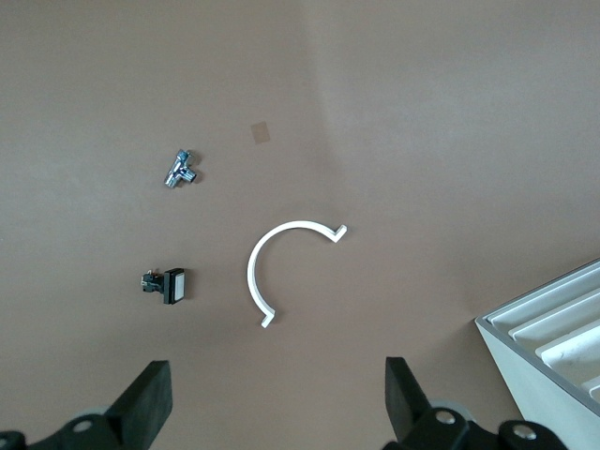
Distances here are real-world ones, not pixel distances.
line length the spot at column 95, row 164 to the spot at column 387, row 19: 49.2 cm
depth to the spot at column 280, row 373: 58.8 cm
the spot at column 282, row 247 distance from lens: 56.7 cm
